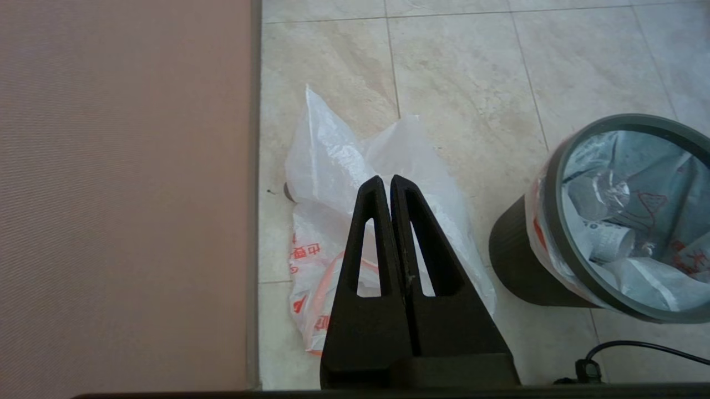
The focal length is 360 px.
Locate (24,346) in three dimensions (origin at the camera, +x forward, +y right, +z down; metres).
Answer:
(0.208, -0.191, 0.083)

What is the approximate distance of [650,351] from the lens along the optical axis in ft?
2.150

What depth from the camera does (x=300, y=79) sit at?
820 millimetres

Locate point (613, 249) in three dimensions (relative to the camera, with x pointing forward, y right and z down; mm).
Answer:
(448, 326, 59)

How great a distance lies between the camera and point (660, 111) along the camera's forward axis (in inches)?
31.10

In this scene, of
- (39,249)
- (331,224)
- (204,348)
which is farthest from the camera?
(331,224)

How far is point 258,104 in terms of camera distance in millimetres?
783

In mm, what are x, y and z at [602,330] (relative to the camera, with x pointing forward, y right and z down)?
(665, 464, 238)

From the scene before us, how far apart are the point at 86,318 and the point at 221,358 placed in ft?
0.834

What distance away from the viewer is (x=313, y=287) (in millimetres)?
602

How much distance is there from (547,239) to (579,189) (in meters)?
0.141

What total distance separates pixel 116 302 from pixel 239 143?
0.380 metres

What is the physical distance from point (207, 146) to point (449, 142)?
500 millimetres

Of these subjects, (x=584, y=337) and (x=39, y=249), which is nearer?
(x=39, y=249)

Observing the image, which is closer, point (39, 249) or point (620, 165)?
point (39, 249)

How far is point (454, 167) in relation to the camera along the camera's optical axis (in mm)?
751

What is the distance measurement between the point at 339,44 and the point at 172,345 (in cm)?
73.6

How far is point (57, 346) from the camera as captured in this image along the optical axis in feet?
0.744

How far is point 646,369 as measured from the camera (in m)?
0.646

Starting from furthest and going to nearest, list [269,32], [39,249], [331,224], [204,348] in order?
[269,32]
[331,224]
[204,348]
[39,249]

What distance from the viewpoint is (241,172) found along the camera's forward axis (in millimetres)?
605

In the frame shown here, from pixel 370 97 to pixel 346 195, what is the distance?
1.134 feet

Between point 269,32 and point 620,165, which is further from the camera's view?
point 269,32
